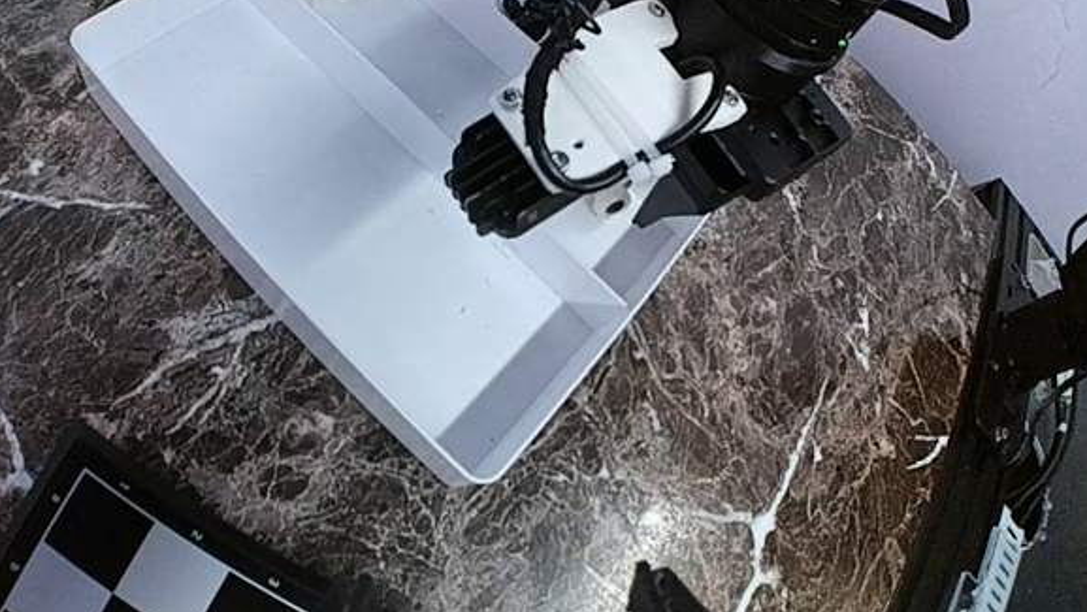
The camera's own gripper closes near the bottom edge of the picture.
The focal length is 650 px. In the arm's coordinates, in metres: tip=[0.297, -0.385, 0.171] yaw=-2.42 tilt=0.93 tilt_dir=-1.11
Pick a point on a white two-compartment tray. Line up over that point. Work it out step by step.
White two-compartment tray: pixel (300, 125)
Where the gripper would land: (370, 575)
Error right in the picture ≈ -0.047 m
Error up in the picture ≈ 0.196 m
Picture right, in the arm's axes = (cos(yaw), sin(yaw)) = (cos(-2.42), sin(-2.42)) = (-0.751, -0.661)
Picture up, in the arm's axes = (-sin(yaw), cos(yaw)) = (0.661, -0.751)
Move = error right × picture right + error up × picture up = -0.047 × (-0.751, -0.661) + 0.196 × (0.661, -0.751) = (0.165, -0.116) m
New position = tip + move = (0.297, -0.385) + (0.165, -0.116) = (0.462, -0.501) m
Length of the move = √(0.165² + (-0.116)²) = 0.202 m
Lined up before the move (within 0.02 m)? 0.202 ≥ 0.02, so no
